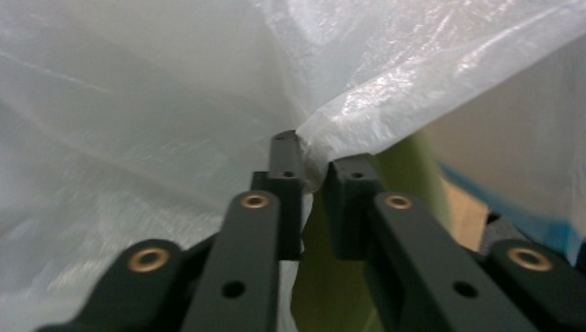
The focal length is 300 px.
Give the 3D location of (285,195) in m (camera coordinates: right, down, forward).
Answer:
(-0.002, 0.008, 0.083)

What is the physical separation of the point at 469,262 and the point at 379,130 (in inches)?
2.15

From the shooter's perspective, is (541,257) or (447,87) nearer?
(541,257)

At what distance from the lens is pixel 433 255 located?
0.187ft

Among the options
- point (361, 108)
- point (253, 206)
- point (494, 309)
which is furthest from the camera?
point (361, 108)

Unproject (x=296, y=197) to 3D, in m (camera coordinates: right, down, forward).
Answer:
(0.001, 0.009, 0.083)

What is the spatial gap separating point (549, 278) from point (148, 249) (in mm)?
75

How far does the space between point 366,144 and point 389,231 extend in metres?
0.041

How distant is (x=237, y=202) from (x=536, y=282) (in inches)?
2.44

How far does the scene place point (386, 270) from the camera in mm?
71

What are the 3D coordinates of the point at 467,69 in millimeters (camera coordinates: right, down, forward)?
(62, -34, 104)

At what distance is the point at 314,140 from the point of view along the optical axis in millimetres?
102

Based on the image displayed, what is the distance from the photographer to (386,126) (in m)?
0.101

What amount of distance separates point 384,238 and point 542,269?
28 millimetres

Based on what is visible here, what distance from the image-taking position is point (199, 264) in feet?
0.216

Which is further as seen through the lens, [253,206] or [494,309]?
[253,206]

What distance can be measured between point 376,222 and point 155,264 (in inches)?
1.94

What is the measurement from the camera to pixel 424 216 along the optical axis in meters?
0.069

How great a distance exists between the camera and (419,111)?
103mm

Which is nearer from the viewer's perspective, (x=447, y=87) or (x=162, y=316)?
(x=162, y=316)

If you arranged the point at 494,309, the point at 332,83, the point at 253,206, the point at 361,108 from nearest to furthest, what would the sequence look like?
1. the point at 494,309
2. the point at 253,206
3. the point at 361,108
4. the point at 332,83

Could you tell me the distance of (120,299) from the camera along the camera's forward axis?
50mm

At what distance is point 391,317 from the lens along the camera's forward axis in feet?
0.220
